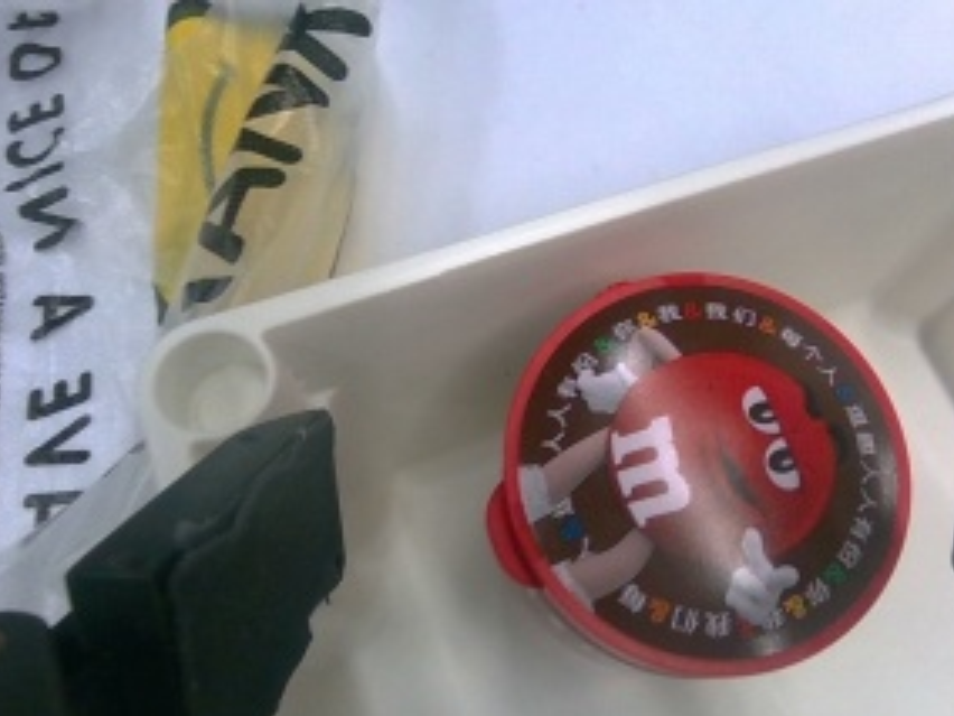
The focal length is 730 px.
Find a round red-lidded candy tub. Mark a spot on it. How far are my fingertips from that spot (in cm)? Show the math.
Where the fingertips would meet: pixel (644, 445), depth ≈ 11.2 cm
Round red-lidded candy tub: pixel (700, 505), depth ≈ 10.7 cm
Ahead = object depth − fingertip depth = 10.7 − 11.2 = -0.5 cm
Right of the fingertips ≈ 0.8 cm
Down from the fingertips ≈ 0.9 cm
Straight-line distance = √(ahead² + right² + down²) = √((-0.5)² + 0.8² + 0.9²) = 1.3 cm
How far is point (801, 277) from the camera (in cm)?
17.3
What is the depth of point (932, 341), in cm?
20.5
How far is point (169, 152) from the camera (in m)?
0.190
